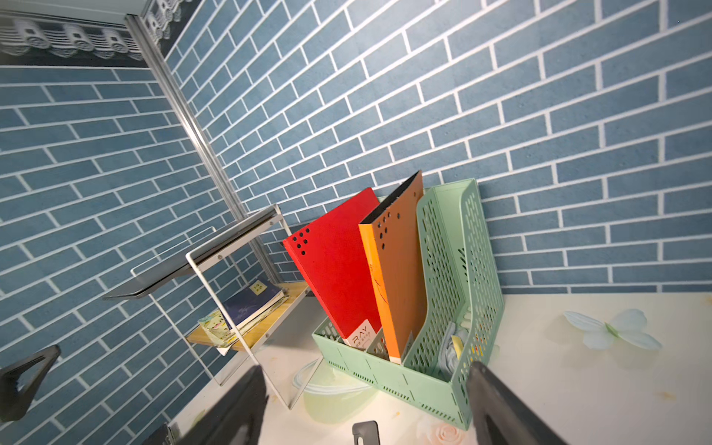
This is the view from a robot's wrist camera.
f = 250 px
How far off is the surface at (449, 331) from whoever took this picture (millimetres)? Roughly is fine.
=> 505 millimeters.
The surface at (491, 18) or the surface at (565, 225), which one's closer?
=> The surface at (491, 18).
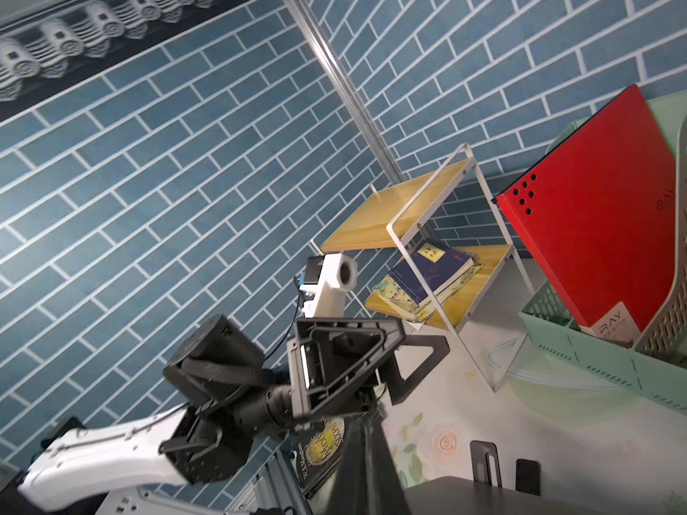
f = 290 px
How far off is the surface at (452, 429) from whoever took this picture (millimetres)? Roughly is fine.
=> 502 millimeters.
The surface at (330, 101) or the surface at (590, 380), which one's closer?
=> The surface at (590, 380).
